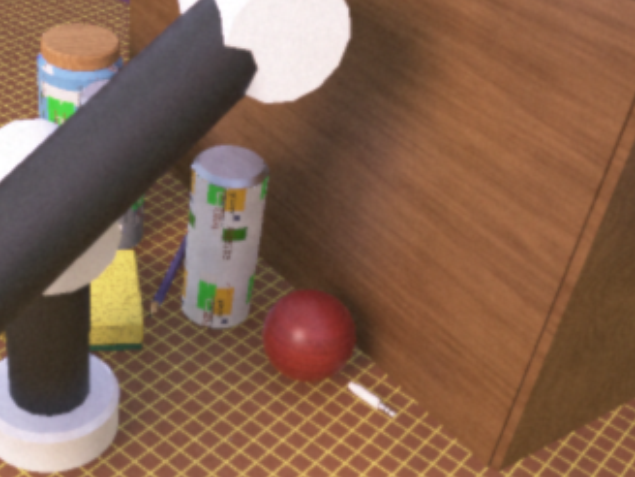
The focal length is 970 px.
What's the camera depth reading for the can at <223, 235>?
Approximately 26.6 inches

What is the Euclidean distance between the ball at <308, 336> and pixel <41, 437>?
Approximately 7.5 inches

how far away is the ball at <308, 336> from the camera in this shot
Approximately 25.9 inches

